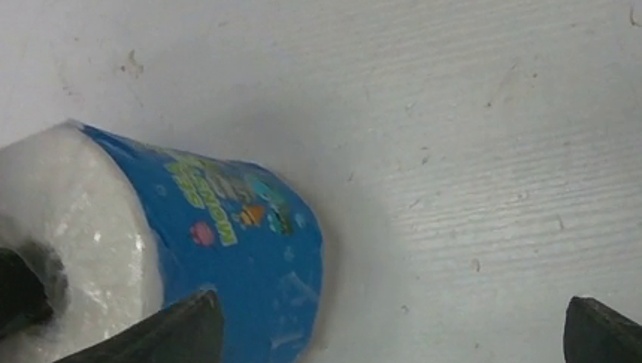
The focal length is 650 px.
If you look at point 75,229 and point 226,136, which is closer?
point 75,229

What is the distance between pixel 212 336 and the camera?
14.3 centimetres

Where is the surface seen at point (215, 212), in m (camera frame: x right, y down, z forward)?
(-0.037, 0.012, 0.240)

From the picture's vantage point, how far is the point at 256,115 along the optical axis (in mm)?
326

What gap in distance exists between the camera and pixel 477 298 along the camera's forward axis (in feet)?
0.860

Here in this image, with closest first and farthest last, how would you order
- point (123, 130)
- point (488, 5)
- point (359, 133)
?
1. point (488, 5)
2. point (359, 133)
3. point (123, 130)

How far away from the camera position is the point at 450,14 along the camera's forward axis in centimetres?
28.2

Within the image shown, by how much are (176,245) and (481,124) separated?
0.133 meters

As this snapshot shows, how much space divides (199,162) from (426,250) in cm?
10.0

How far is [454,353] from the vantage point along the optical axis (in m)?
0.264

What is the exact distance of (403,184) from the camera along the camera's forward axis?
0.932 ft

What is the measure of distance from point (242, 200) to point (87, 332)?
0.238ft

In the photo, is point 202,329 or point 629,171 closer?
point 202,329

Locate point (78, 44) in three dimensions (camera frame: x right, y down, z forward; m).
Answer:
(-0.134, -0.076, 0.389)

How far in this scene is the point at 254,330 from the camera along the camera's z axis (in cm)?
24.5

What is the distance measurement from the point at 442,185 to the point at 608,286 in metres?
0.080

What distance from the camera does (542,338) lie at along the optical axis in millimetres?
247

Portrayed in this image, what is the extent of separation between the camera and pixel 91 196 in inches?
8.66

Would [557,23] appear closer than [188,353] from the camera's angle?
No

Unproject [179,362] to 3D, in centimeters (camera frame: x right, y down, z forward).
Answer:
(-2.6, 3.4, 12.3)

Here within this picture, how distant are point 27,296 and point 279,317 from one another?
0.290 feet

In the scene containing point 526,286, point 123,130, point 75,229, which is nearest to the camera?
point 75,229

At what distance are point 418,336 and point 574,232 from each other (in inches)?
3.12
